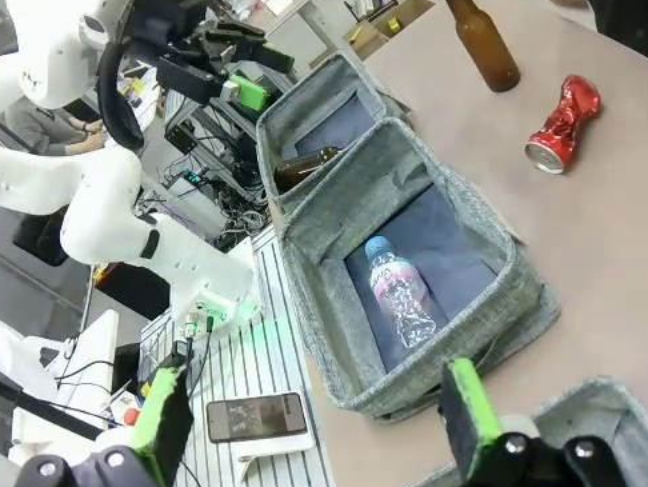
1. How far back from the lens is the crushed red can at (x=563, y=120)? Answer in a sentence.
Its depth is about 48.7 cm.
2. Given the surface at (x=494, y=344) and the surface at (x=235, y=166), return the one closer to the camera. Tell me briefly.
The surface at (x=494, y=344).
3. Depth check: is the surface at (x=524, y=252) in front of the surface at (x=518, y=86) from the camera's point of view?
Yes.
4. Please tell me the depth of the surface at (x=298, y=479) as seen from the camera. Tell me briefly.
66.0 cm or so.
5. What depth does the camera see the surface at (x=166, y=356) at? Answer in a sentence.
It's about 103.5 cm away.
